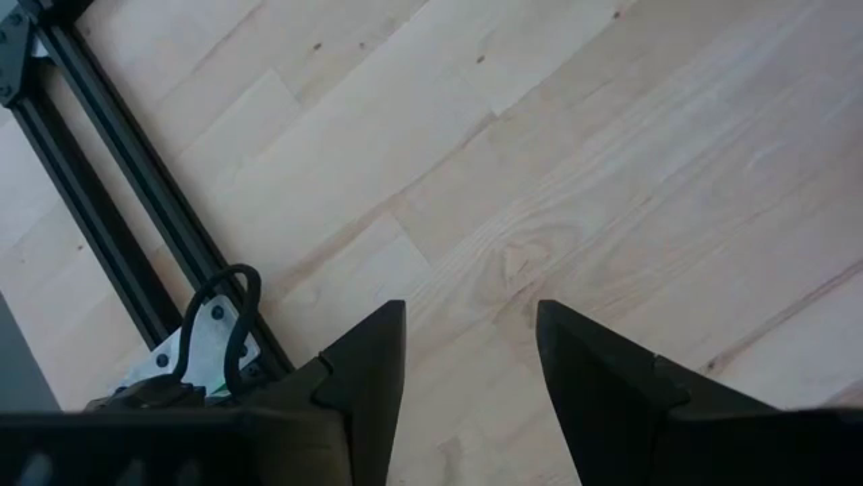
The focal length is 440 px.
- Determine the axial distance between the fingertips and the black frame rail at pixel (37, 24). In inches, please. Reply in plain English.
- In the pointing direction, the distance still to close between the jaws and the black frame rail at pixel (37, 24) is 11in.
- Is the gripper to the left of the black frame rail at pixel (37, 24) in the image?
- no
